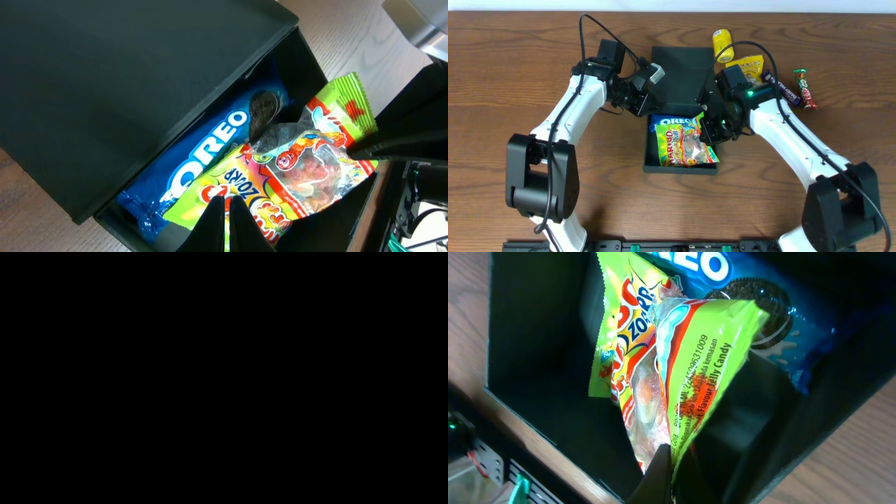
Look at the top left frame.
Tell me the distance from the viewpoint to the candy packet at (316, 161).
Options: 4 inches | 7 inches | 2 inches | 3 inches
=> 7 inches
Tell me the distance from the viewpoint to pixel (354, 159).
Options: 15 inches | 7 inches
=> 7 inches
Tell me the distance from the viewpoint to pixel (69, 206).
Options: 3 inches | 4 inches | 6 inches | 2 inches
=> 4 inches
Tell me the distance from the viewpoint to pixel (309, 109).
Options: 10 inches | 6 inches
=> 6 inches
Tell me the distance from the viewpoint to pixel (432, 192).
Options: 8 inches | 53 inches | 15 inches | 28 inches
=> 15 inches
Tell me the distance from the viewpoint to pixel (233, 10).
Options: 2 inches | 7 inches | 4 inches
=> 7 inches
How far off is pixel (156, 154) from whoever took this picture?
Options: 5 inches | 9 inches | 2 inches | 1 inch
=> 5 inches
